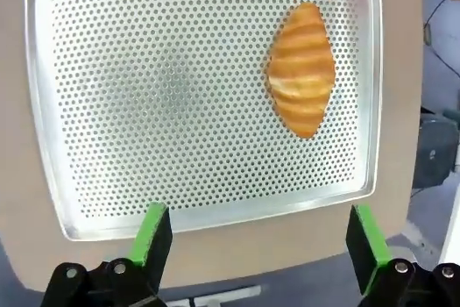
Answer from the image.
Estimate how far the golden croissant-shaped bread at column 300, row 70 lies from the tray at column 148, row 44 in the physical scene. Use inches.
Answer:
6.1 inches
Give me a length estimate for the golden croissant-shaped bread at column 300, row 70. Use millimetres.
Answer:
143 millimetres
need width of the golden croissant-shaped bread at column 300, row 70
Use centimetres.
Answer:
7.0 centimetres
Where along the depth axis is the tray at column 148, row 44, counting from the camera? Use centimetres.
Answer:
30.4 centimetres
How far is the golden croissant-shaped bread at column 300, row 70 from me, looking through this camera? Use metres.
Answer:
0.309 metres
